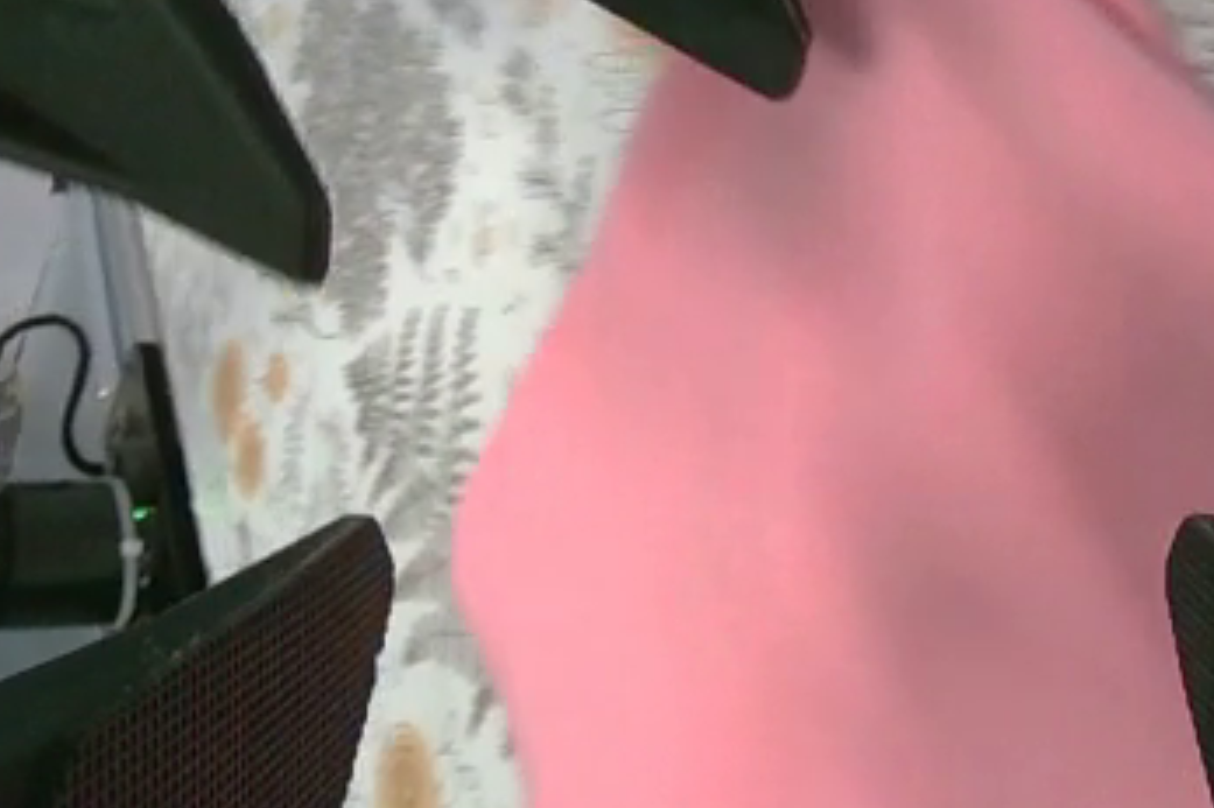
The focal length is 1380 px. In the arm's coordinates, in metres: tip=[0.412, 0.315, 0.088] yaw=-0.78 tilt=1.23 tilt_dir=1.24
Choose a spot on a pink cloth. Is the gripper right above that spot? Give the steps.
Pink cloth: pixel (900, 369)
Spot straight below the gripper: (1134, 550)
Gap right in the image ~ -0.043 m
Gap up in the image ~ 0.029 m
Image right, in the arm's axes = (cos(yaw), sin(yaw)) = (cos(-0.78), sin(-0.78)) = (0.711, -0.703)
Image up, in the arm's axes = (-sin(yaw), cos(yaw)) = (0.703, 0.711)
Move = gap right * image right + gap up * image up = -0.043 * (0.711, -0.703) + 0.029 * (0.703, 0.711) = (-0.010, 0.051) m
New position = tip + move = (0.412, 0.315) + (-0.010, 0.051) = (0.402, 0.366) m
Distance to move = sqrt((-0.010)**2 + 0.051**2) = 0.052 m
Lined up (within 0.02 m)? 0.052 >= 0.02, so no
